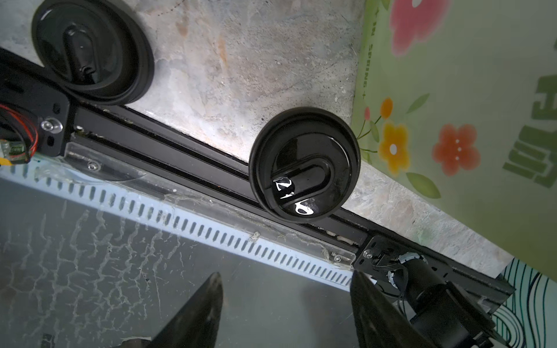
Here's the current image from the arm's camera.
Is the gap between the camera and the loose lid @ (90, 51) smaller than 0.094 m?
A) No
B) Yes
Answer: A
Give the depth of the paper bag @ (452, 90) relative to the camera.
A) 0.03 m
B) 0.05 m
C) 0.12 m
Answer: C
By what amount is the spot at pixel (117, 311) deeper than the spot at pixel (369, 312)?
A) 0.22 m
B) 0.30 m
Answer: A
